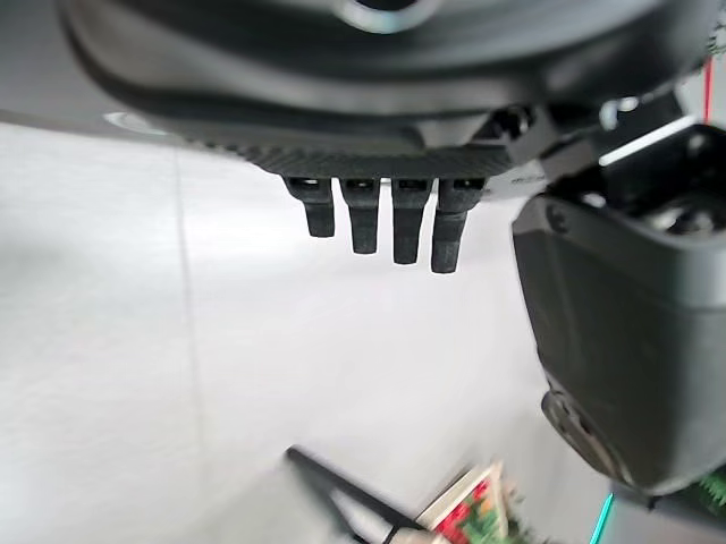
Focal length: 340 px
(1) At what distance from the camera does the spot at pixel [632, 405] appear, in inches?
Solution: Roughly 2.5 in from the viewpoint.
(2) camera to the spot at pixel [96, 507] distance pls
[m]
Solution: That's 0.508 m.
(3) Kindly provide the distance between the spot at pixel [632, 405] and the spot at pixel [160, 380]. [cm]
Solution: Around 66.8 cm.
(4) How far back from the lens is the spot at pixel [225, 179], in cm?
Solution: Maybe 65.4 cm.
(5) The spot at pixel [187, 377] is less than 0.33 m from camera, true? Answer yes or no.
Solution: no
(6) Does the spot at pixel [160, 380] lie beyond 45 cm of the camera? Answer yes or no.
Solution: yes
